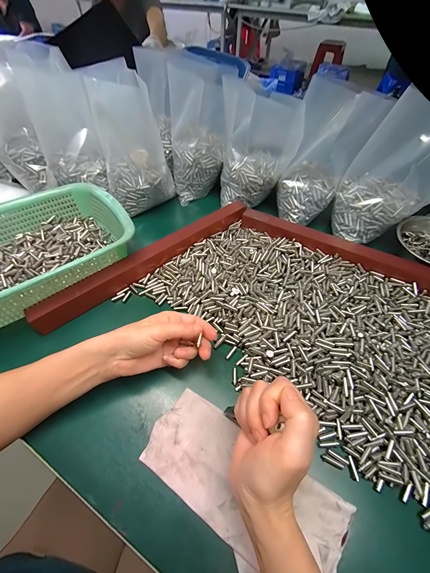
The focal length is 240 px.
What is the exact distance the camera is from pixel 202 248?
432mm

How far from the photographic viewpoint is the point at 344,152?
39.1cm

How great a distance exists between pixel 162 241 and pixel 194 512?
346 millimetres

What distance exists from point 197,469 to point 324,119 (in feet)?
1.666

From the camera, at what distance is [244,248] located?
1.341ft

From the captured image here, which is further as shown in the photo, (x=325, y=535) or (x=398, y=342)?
(x=398, y=342)

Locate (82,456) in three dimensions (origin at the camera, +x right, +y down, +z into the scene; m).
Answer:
(-0.140, 0.179, 0.252)

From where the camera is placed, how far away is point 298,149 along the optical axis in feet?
1.364

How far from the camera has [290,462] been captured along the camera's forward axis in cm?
15.6

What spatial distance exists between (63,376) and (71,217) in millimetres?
337

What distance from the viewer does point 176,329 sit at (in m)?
0.263

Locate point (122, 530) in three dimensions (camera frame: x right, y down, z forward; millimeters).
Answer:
(-85, 223, 218)

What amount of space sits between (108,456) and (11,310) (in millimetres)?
219

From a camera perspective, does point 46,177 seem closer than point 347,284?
No

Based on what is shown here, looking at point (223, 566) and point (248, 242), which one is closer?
point (223, 566)

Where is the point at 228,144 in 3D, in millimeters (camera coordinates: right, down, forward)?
(26, -279, 468)

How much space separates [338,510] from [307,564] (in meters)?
0.088

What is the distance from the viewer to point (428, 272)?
370 mm

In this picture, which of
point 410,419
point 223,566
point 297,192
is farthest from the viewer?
point 297,192

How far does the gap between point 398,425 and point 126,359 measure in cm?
30.6

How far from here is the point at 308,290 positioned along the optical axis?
366mm

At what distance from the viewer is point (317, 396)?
28.3 centimetres

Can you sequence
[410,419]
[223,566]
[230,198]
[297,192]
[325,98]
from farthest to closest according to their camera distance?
1. [230,198]
2. [297,192]
3. [325,98]
4. [410,419]
5. [223,566]
